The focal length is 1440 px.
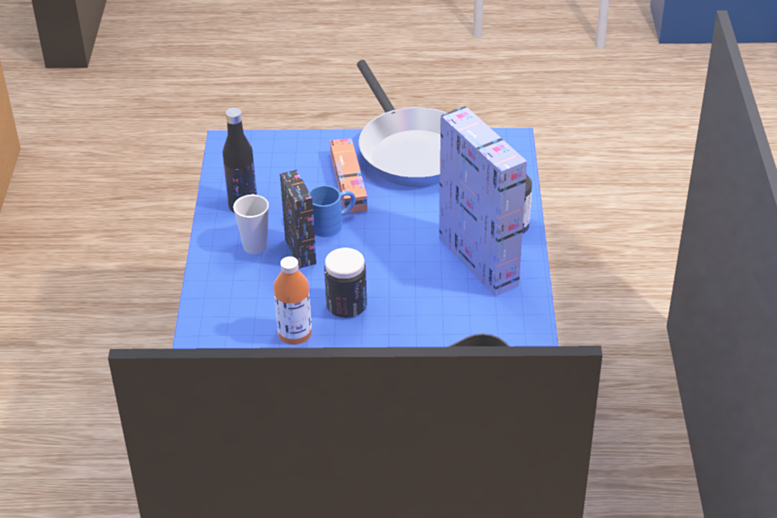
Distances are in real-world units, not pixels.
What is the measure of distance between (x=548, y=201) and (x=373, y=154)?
3.172 feet

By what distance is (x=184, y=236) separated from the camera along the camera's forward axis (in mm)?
3802

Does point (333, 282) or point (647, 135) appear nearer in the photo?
point (333, 282)

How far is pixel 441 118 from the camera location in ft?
8.68

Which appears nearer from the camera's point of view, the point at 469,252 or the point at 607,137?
the point at 469,252

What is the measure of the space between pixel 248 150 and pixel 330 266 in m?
0.35

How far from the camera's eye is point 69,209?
12.773 ft

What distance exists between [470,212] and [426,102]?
160.1cm

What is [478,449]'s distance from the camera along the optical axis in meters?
2.25

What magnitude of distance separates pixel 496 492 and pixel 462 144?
25.71 inches

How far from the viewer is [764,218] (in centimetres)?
255.2

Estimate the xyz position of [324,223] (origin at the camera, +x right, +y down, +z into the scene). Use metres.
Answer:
(-0.125, -0.069, 2.830)

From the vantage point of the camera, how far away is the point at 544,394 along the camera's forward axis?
7.088 feet

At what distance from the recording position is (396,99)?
13.937ft

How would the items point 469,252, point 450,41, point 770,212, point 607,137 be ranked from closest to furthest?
point 770,212 < point 469,252 < point 607,137 < point 450,41

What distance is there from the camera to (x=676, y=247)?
3744mm

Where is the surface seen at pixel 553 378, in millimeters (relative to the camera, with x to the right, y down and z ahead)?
(244, 177, 2137)

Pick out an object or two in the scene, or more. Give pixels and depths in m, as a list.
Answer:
- mug [329, 210]: 2.809 m
- box [481, 199]: 2.621 m
